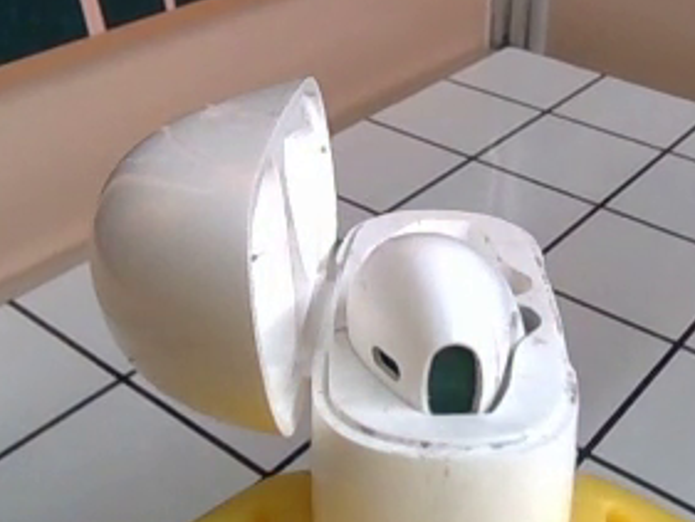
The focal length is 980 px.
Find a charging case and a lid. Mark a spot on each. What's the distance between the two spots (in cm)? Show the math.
Charging case: pixel (439, 508), depth ≈ 6.6 cm
Lid: pixel (196, 248), depth ≈ 6.8 cm
Difference in the image plane ≈ 2.4 cm
Depth difference = 6.8 - 6.6 = 0.2 cm
Straight-line distance = √(difference in the image plane² + depth difference²) = √(2.4² + 0.2²) = 2.4 cm
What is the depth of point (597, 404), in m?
0.471
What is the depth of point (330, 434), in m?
0.069
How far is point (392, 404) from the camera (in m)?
0.069
